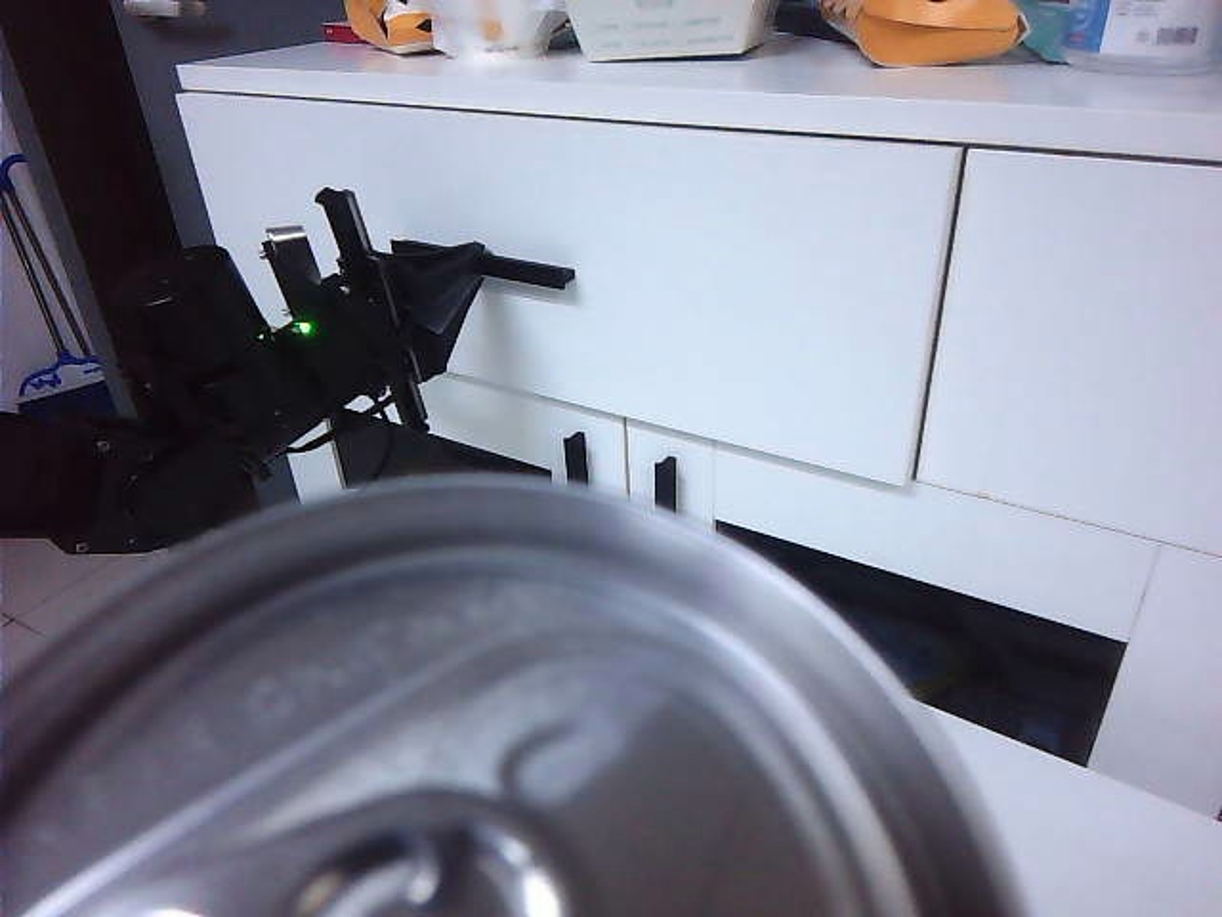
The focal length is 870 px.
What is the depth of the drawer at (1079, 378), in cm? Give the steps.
Physical size: about 18.6 cm
Opposite edges: (1069, 516), (1095, 159)
Size in pixels = sqrt((1095 - 1069)^2 + (516 - 159)^2) = 358 px
Distance from the camera = focal length * physical size / size in pixels = 870 * 18.6 / 358 = 45.2 cm
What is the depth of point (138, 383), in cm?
45.1
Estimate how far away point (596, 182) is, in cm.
52.9
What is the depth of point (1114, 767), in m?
0.525
